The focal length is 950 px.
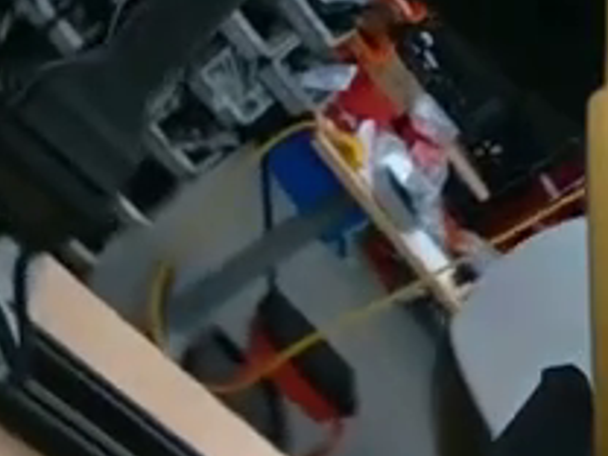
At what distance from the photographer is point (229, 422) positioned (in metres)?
0.786

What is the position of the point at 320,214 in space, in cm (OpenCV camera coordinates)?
(5.4, -3.4, 257.3)

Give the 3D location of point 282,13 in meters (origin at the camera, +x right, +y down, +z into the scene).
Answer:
(-0.035, -0.449, 2.061)

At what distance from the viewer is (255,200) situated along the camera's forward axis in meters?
3.494

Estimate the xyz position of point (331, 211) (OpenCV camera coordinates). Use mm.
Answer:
(84, -42, 2560)

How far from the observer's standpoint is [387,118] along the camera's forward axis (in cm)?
261.5

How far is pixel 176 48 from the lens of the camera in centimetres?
52.7

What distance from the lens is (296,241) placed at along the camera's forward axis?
261.8 cm

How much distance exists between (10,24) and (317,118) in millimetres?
648

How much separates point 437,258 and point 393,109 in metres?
0.480

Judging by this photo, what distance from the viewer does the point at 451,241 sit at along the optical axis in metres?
2.510

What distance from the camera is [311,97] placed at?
2107 millimetres

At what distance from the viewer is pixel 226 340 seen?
259.0 cm

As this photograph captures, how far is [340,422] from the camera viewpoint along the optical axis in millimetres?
2565

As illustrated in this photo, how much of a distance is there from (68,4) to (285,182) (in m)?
1.558

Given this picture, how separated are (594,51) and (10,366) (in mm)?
428

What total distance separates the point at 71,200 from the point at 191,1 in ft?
0.390
